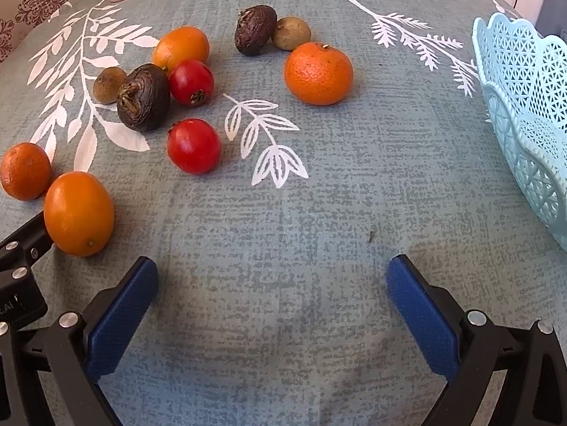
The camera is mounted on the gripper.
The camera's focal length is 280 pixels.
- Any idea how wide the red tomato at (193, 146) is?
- ~0.027 m
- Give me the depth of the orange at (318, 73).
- ~0.142 m
